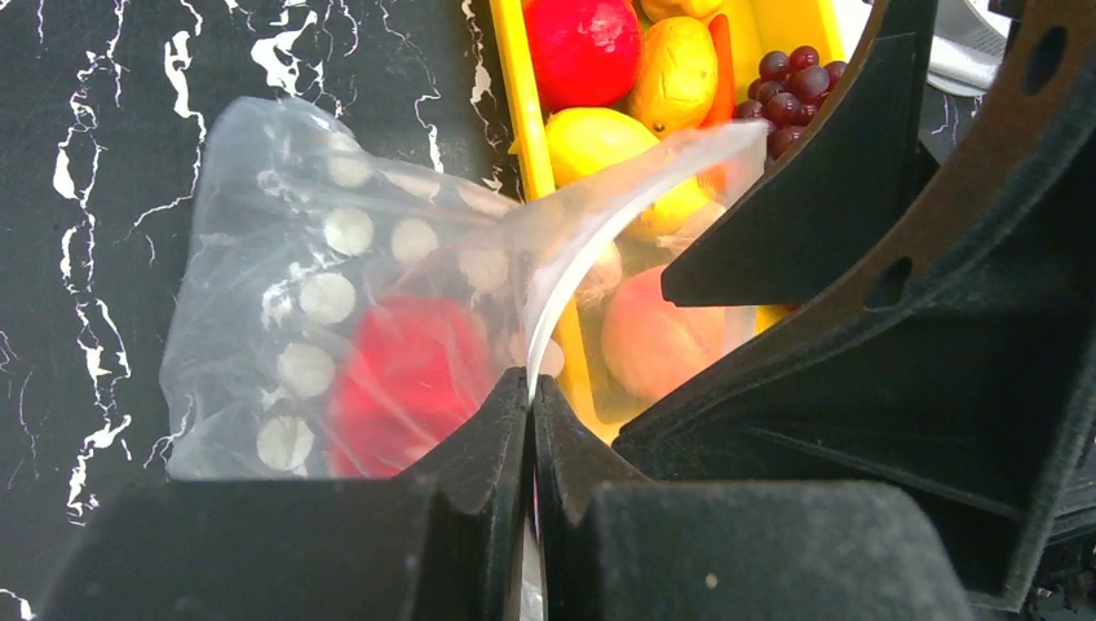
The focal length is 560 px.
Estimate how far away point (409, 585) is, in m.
0.031
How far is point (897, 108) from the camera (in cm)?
15.1
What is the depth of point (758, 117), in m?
0.373
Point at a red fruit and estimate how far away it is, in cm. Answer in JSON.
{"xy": [583, 31], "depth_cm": 31.8}
